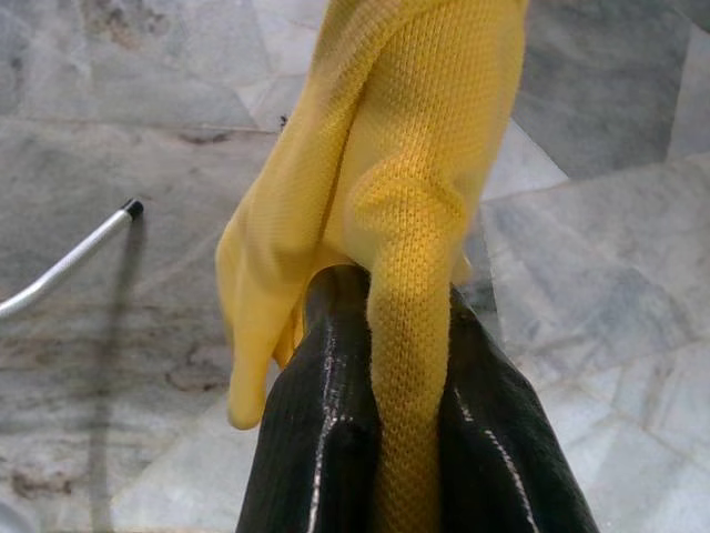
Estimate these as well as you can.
Find the distance between the spot at (151, 96) and the camera. Measure in millimetres. A rough figure will do.
About 763 millimeters.

distance from camera to the spot at (57, 60) in millimetres? A rough figure will do.
About 767 millimeters.

How far does the camera sit from the yellow cloth at (411, 144) in millimetres? A rough figure will do.
About 67 millimeters.

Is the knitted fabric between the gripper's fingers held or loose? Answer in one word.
Held

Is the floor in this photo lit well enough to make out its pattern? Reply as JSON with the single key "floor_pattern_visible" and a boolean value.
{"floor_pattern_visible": true}

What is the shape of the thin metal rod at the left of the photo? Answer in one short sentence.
It is a slender tube with a bend in it.

please estimate depth for the spot at (678, 486)
Measure in millimetres. A rough figure will do.
About 673 millimeters.

